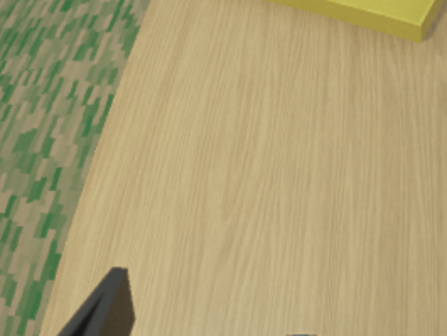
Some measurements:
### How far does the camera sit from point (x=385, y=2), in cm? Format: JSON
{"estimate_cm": 36.8}

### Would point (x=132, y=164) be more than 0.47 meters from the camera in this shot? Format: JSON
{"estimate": false}

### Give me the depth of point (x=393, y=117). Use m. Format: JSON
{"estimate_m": 0.318}

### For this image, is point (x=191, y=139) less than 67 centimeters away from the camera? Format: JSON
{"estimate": true}

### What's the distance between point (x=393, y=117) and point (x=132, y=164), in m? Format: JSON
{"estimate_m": 0.174}

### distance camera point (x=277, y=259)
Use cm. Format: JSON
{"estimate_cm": 29.1}

